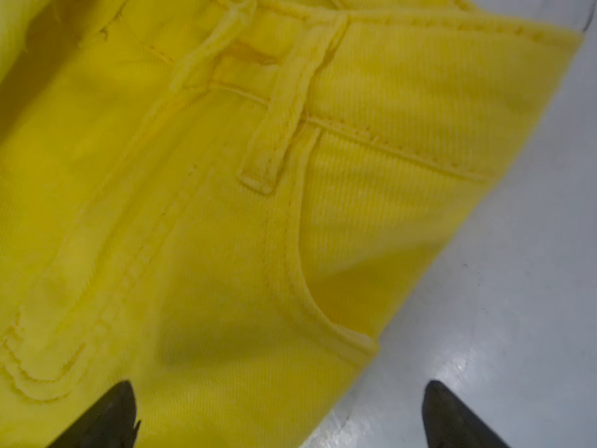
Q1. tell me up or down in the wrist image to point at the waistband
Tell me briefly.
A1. Direction: up.

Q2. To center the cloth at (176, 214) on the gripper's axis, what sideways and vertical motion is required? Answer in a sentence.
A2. Jog 0.032 m to the left and 0.038 m up.

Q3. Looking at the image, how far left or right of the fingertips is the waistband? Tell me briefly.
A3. About 0.041 m to the right, I think.

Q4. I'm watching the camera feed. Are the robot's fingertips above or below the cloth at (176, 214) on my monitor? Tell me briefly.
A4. In the image, the robot's fingertips are below the cloth at (176, 214).

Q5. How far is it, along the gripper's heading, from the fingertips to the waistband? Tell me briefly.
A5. 0.024 m in the pointing direction.

